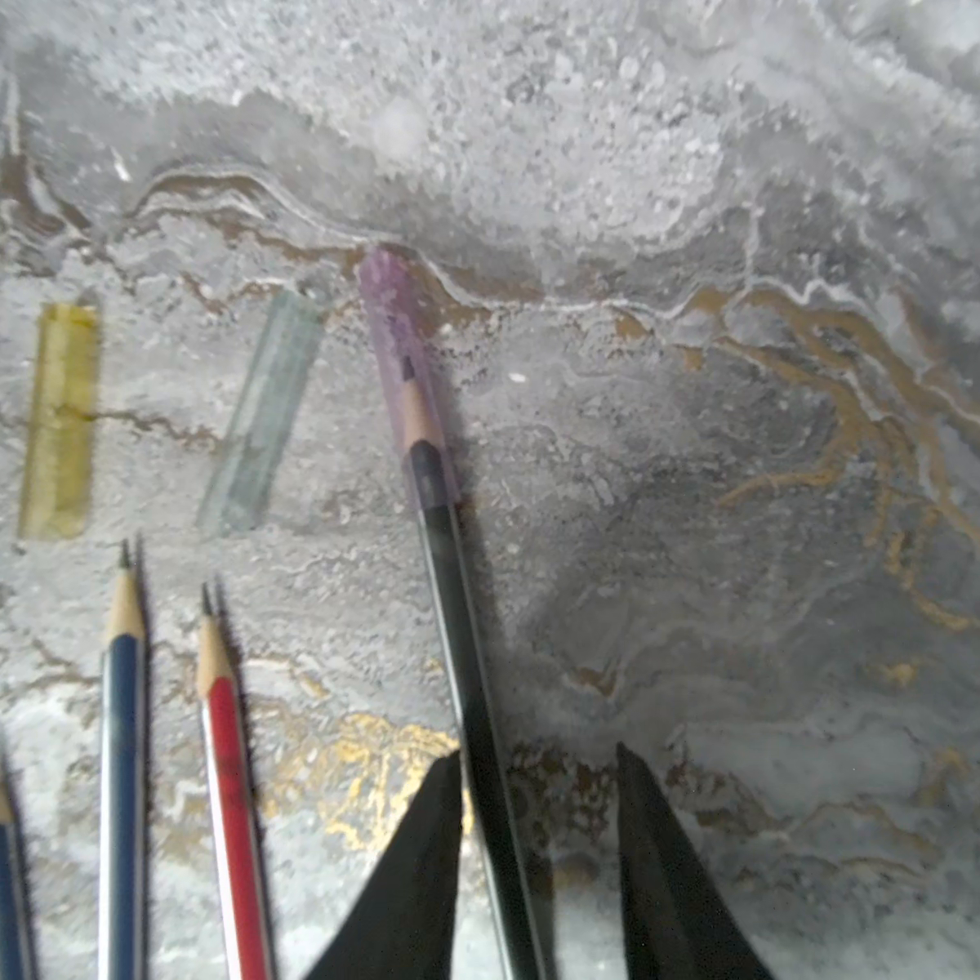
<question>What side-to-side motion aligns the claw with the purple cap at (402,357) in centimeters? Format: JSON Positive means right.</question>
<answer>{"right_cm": -3.0}</answer>
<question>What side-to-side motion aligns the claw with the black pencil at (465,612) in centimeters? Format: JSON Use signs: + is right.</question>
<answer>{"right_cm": -1.6}</answer>
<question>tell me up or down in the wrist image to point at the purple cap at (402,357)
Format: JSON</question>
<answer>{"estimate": "up"}</answer>
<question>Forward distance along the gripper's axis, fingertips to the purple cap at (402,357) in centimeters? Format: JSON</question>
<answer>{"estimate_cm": 4.6}</answer>
